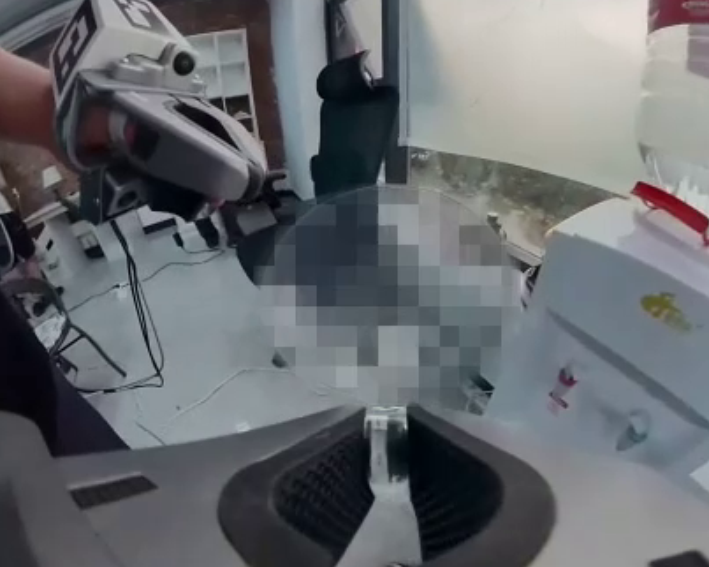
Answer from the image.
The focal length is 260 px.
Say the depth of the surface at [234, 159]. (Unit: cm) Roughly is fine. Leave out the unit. 13
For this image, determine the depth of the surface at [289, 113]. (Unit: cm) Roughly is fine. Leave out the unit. 236
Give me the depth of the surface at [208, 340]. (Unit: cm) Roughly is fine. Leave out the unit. 139
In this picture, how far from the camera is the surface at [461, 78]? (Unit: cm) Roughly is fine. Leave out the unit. 92
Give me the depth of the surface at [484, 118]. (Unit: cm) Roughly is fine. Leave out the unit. 91
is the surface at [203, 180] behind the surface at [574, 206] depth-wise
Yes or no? no
